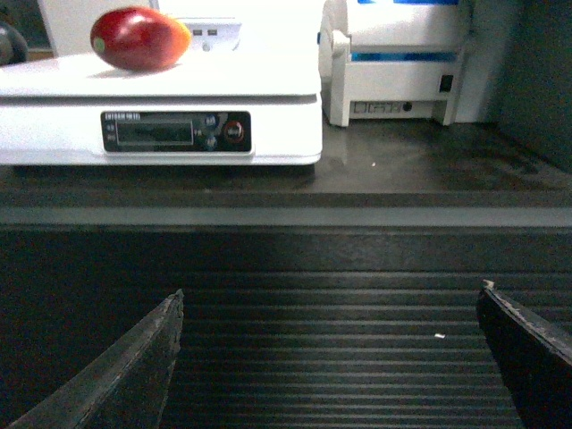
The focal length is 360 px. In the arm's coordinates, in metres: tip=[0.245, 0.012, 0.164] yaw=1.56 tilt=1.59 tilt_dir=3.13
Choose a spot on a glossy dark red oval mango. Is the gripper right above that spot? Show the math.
Glossy dark red oval mango: at (140, 38)
Spot straight below the gripper: below the picture
Offset right in the picture ~ -0.152 m
Offset up in the picture ~ 0.288 m
Picture right, in the arm's axes = (cos(yaw), sin(yaw)) = (cos(1.56), sin(1.56)) = (0.011, 1.000)
Picture up, in the arm's axes = (-sin(yaw), cos(yaw)) = (-1.000, 0.011)
Move = offset right * picture right + offset up * picture up = -0.152 * (0.011, 1.000) + 0.288 * (-1.000, 0.011) = (-0.290, -0.149) m
Goal = tip + move = (0.245, 0.012) + (-0.290, -0.149) = (-0.045, -0.137) m
Distance to move = sqrt((-0.290)**2 + (-0.149)**2) = 0.326 m
Lined up (within 0.02 m)? 0.326 >= 0.02, so no
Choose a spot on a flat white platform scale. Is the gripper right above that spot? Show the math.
Flat white platform scale: at (160, 117)
Spot straight below the gripper: below the picture
Offset right in the picture ~ -0.127 m
Offset up in the picture ~ 0.235 m
Picture right, in the arm's axes = (cos(yaw), sin(yaw)) = (cos(1.56), sin(1.56)) = (0.011, 1.000)
Picture up, in the arm's axes = (-sin(yaw), cos(yaw)) = (-1.000, 0.011)
Move = offset right * picture right + offset up * picture up = -0.127 * (0.011, 1.000) + 0.235 * (-1.000, 0.011) = (-0.236, -0.124) m
Goal = tip + move = (0.245, 0.012) + (-0.236, -0.124) = (0.009, -0.112) m
Distance to move = sqrt((-0.236)**2 + (-0.124)**2) = 0.267 m
Lined up (within 0.02 m)? 0.267 >= 0.02, so no
